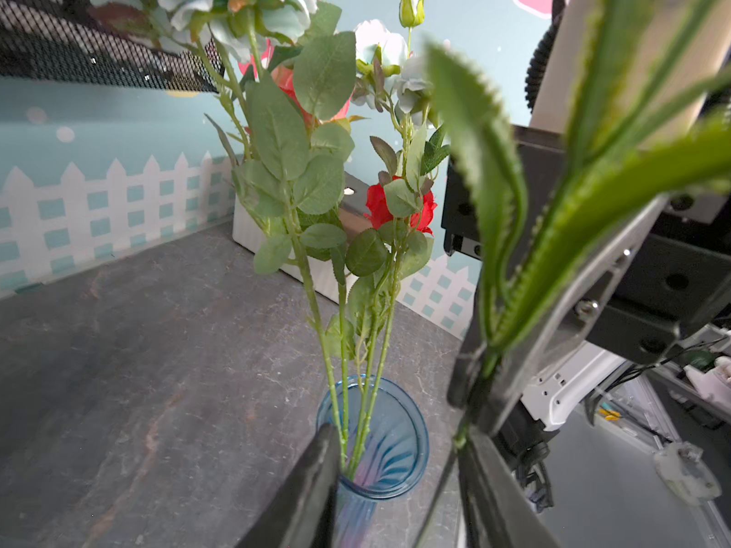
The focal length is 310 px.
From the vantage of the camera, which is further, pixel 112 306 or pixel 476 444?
pixel 112 306

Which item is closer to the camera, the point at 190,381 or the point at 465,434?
the point at 465,434

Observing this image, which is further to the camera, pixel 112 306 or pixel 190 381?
pixel 112 306

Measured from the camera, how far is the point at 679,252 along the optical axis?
0.293 ft

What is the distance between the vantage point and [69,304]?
512 millimetres

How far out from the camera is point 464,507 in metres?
0.09

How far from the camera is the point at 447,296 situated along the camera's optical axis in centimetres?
79.1

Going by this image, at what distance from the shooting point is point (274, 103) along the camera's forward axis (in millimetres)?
182

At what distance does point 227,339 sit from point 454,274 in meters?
0.52

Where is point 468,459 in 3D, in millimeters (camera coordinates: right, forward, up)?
(27, 79, -45)

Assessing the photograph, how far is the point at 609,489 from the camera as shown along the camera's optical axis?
0.56 meters

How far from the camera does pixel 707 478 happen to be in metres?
0.59

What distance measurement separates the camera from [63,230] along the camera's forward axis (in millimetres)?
551

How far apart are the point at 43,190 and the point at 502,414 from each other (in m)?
0.68

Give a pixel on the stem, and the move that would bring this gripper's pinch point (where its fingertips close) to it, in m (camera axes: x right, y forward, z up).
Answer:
(463, 440), offset (0.018, -0.011, 0.004)

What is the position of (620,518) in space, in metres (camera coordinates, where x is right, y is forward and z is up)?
(0.464, 0.520, -0.416)

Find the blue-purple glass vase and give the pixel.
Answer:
[380,445]

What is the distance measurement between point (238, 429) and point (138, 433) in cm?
11.0

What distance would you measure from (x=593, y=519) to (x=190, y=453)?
2.122 ft
